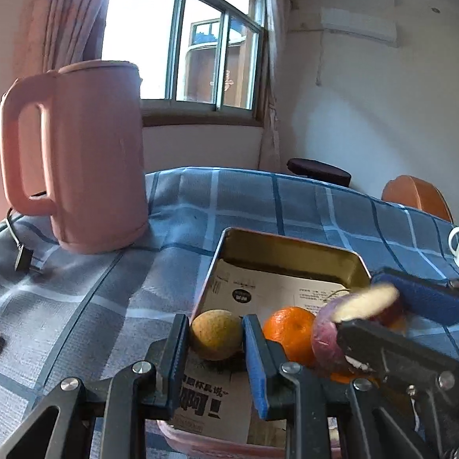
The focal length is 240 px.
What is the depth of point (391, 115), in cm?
158.5
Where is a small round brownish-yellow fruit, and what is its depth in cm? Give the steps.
Location: (216, 331)
Edge pixels: (190, 335), (242, 335)
Apparent size = 242 - 190 = 52 px
Actual size ≈ 2.4 cm
Depth = focal length * actual size / apparent size = 240 * 2.4 / 52 = 11.1 cm
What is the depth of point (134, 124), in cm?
24.9
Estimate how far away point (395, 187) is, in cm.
142.8
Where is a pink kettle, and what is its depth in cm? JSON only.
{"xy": [91, 125], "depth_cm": 20.4}
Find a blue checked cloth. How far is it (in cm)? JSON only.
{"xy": [87, 317], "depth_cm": 18.0}
